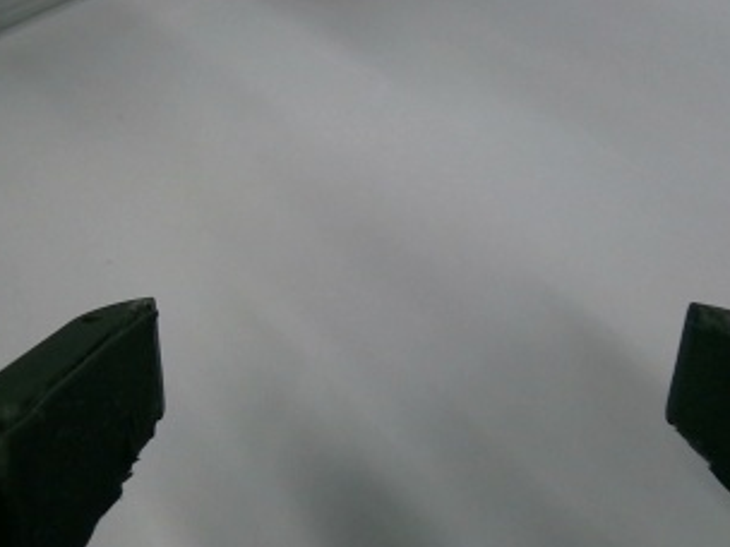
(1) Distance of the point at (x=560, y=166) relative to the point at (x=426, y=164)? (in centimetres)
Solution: 4.7 cm
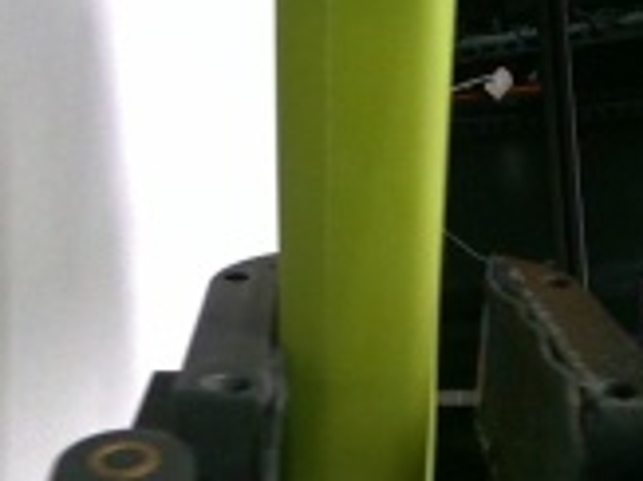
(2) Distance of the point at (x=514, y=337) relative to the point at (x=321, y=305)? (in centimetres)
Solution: 2.4 cm
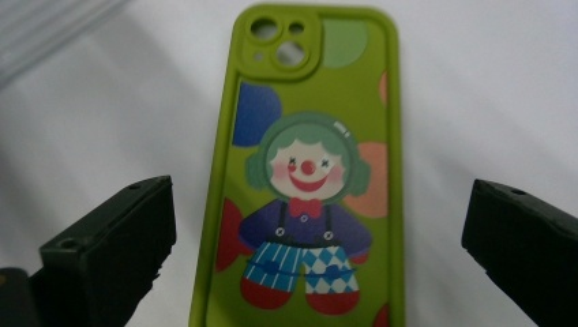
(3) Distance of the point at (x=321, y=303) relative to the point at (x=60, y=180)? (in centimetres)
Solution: 12.4 cm
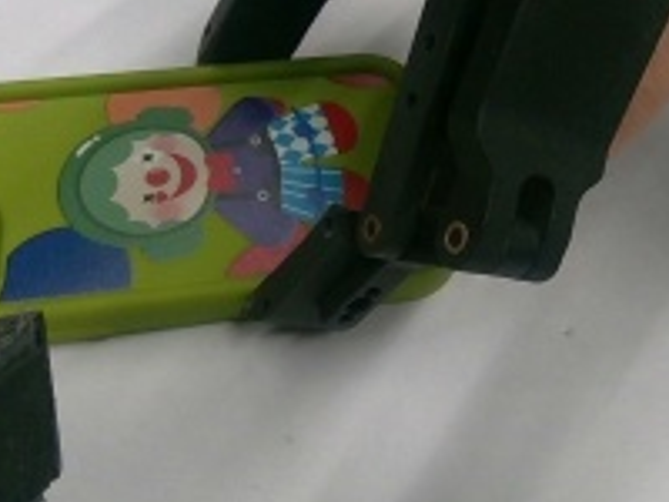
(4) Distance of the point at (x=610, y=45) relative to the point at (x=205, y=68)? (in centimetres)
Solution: 11.7 cm
